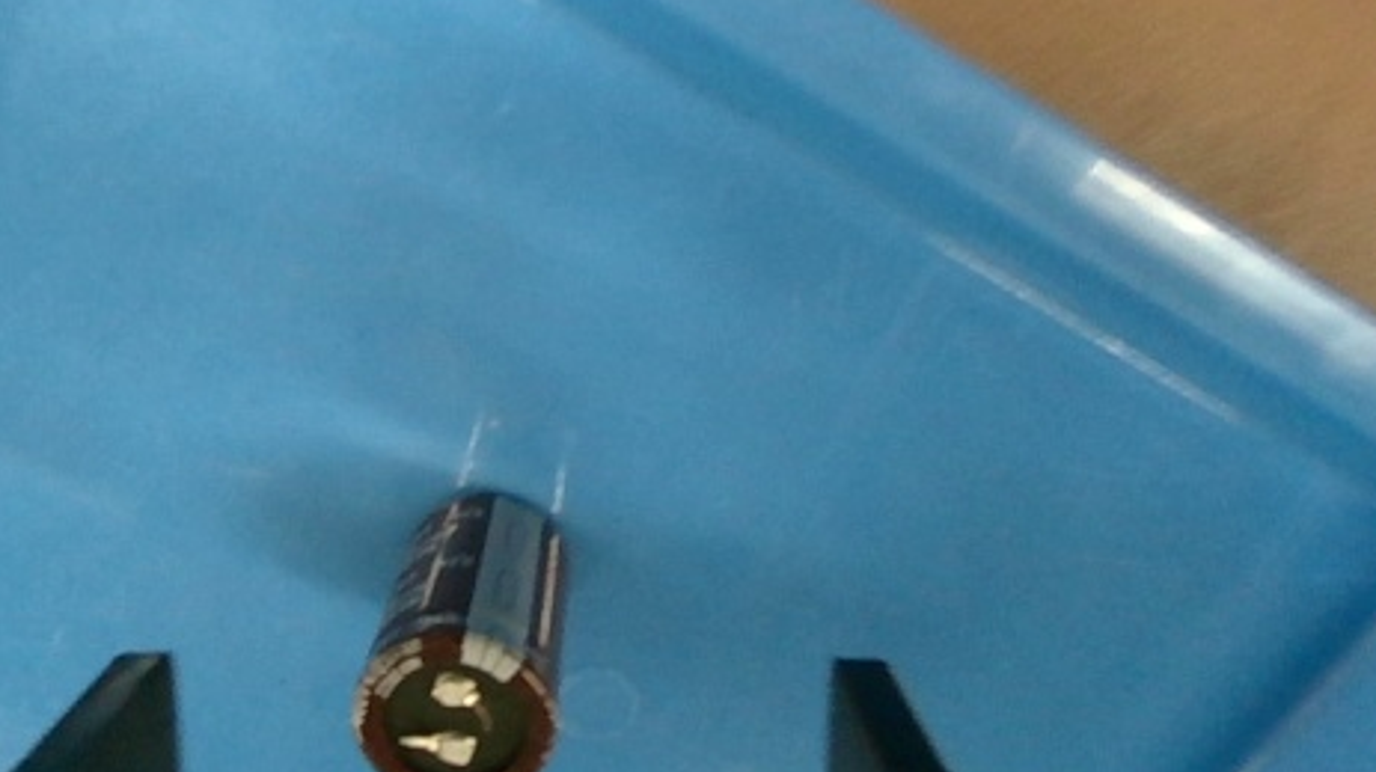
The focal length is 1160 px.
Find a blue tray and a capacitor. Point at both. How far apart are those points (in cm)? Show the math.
Blue tray: at (150, 161), depth ≈ 19.4 cm
Capacitor: at (471, 642), depth ≈ 16.7 cm
Gap across the image ≈ 9.2 cm
Depth gap = 19.4 - 16.7 = 2.7 cm
Straight-line distance = sqrt(gap across the image^2 + depth gap^2) = sqrt(9.2^2 + 2.7^2) = 9.6 cm
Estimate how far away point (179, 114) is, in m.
0.191
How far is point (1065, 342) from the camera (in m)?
0.197
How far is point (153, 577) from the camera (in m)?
0.217
